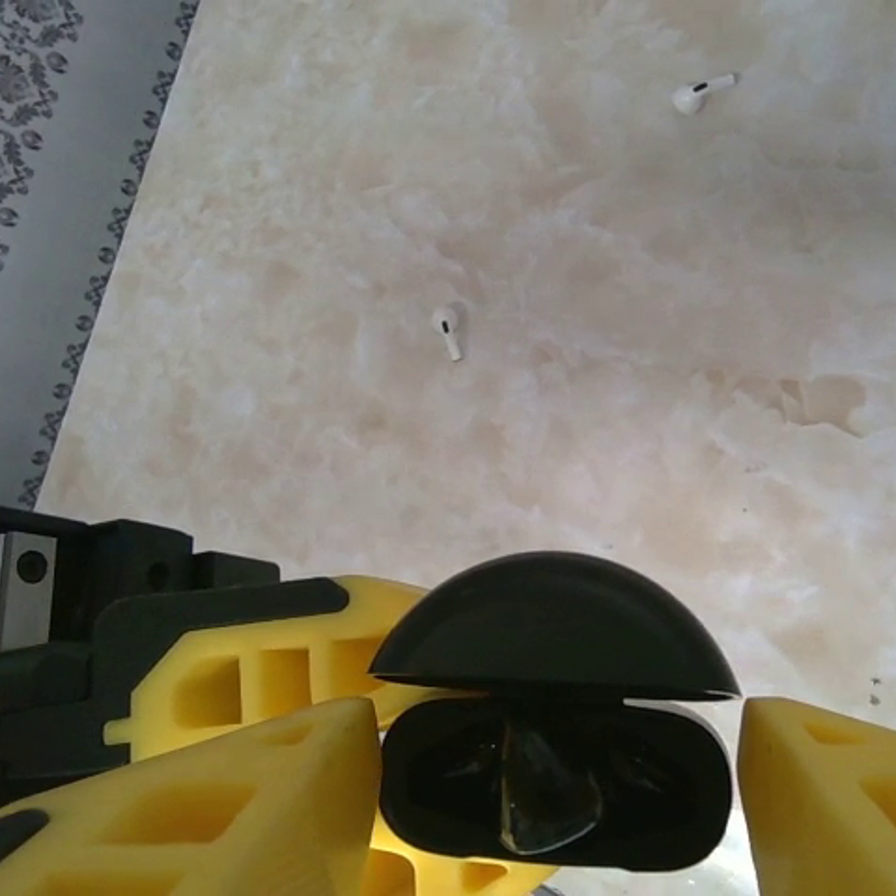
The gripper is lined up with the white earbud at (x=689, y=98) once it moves 72 millimetres right and 75 millimetres up.
